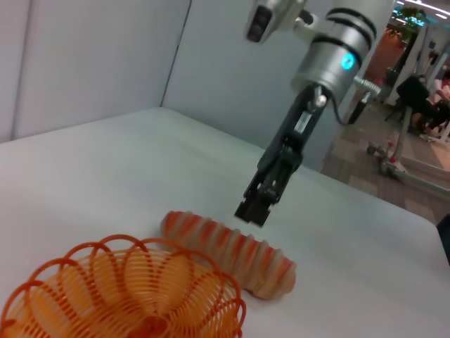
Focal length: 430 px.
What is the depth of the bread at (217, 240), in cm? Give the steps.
Physical span ≈ 13.3 cm
Opposite edges: (171, 211), (292, 289)
Span in pixels = √((292 - 171)² + (289 - 211)²) = 144 px
Distance from the camera = focal length · physical span / span in pixels = 430 · 13.3 / 144 = 39.7 cm
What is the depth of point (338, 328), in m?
0.388
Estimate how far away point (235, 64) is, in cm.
80.5
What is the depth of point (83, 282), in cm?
29.8
